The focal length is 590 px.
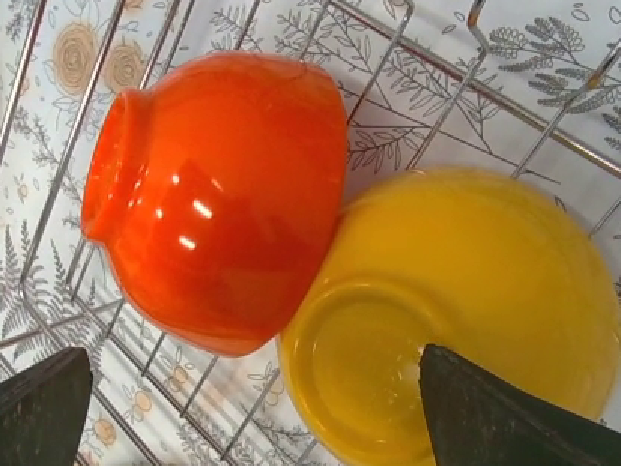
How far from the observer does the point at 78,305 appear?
347mm

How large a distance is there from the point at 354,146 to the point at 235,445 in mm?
162

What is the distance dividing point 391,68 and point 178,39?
114 millimetres

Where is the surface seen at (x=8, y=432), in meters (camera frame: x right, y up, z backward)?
(-0.052, -0.034, -0.095)

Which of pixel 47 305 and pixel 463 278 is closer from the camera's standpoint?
pixel 463 278

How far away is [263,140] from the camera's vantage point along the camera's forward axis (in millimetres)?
177

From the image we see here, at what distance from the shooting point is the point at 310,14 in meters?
0.258

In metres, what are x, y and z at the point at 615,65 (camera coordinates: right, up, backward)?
(0.099, 0.054, -0.205)

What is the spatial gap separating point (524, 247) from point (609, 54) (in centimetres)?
8.4

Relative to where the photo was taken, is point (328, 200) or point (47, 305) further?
point (47, 305)

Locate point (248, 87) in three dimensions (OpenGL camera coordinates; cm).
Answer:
(-1.9, 4.4, -18.3)

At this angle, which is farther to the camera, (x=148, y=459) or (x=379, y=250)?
(x=148, y=459)

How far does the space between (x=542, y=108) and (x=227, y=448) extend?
0.209m

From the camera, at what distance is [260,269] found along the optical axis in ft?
0.574

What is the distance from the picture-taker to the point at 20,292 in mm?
365

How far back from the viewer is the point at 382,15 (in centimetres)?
24.3

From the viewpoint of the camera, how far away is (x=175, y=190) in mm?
168

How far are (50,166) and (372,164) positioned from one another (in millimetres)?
210

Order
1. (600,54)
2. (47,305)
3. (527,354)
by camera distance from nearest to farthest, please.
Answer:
(527,354)
(600,54)
(47,305)

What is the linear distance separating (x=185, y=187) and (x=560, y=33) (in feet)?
0.453

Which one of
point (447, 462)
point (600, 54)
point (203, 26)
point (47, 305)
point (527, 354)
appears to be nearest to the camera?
point (447, 462)

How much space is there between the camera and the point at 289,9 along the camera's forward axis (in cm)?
26.3

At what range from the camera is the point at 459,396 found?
0.122 m
